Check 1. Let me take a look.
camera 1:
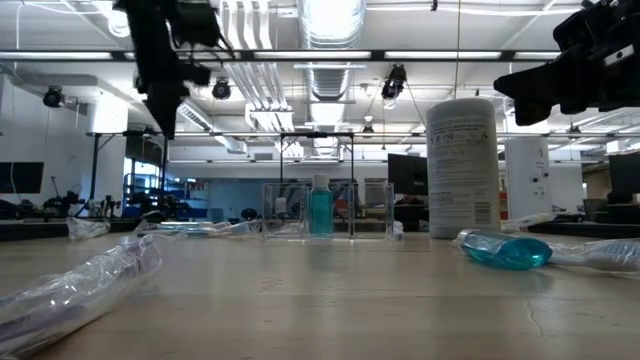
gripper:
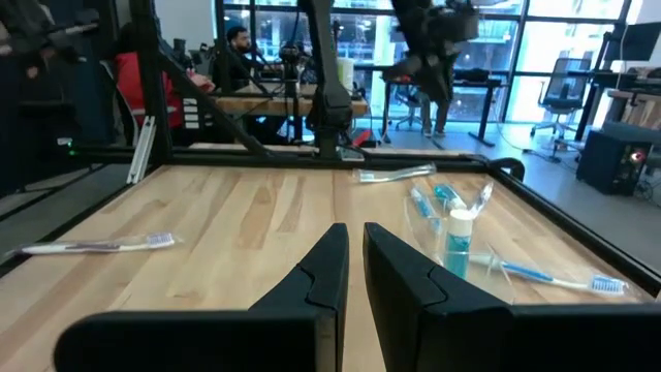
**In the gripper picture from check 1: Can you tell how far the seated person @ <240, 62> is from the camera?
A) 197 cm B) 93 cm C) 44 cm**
A) 197 cm

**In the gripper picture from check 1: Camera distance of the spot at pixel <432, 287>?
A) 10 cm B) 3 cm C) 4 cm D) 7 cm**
D) 7 cm

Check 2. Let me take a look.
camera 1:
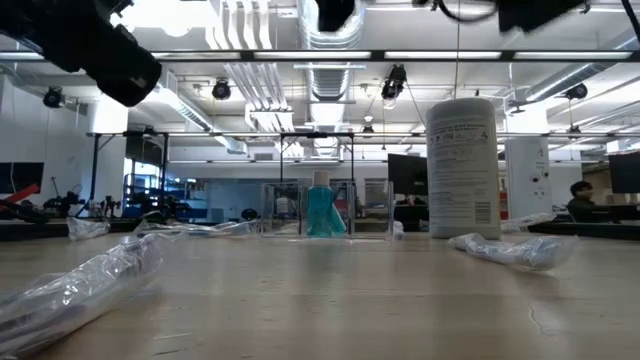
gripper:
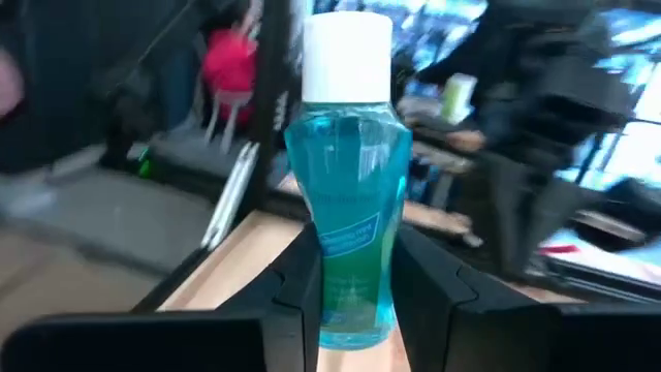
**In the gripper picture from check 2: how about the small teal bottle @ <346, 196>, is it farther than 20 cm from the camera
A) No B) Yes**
A) No

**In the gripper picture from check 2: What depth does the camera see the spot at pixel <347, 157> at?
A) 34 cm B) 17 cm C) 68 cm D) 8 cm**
D) 8 cm

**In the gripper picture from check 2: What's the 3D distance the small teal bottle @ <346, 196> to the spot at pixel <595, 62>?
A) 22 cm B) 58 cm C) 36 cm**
A) 22 cm

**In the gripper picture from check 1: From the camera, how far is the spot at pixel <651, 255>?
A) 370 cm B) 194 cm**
B) 194 cm

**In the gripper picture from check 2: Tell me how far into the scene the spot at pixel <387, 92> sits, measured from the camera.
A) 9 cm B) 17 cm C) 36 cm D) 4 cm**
A) 9 cm

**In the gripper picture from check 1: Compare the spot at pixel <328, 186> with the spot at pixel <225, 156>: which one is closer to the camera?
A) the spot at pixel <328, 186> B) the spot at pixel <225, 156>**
A) the spot at pixel <328, 186>

